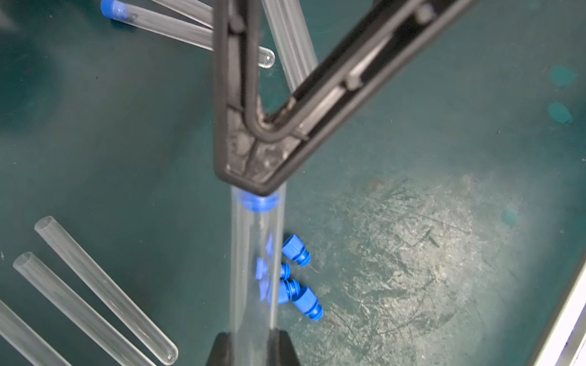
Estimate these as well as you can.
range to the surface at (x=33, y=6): 23.4 centimetres
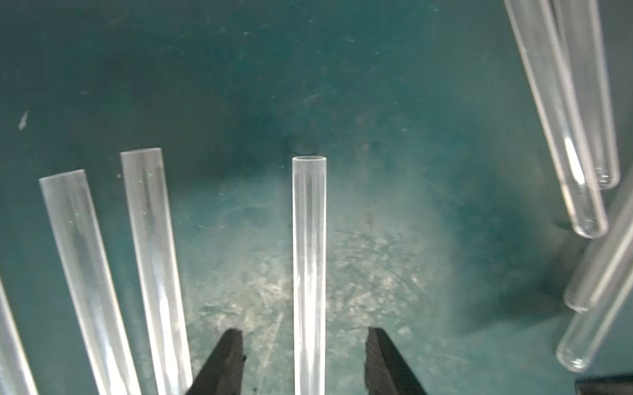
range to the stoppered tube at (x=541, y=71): 16.5 centimetres
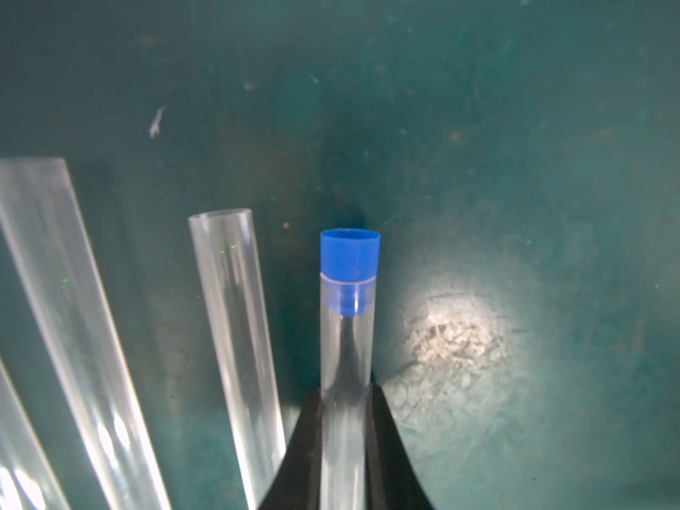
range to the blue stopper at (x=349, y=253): 7.2 centimetres
